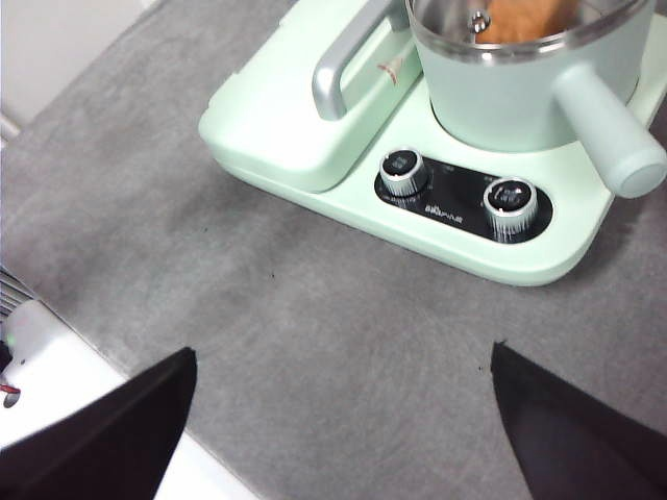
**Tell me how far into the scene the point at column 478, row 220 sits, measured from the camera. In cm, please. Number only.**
32.7

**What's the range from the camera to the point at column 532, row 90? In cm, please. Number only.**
29.7

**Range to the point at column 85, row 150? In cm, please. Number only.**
66.5

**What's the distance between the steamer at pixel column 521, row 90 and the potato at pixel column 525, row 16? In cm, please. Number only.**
5.0

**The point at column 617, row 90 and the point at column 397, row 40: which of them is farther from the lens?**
point at column 397, row 40

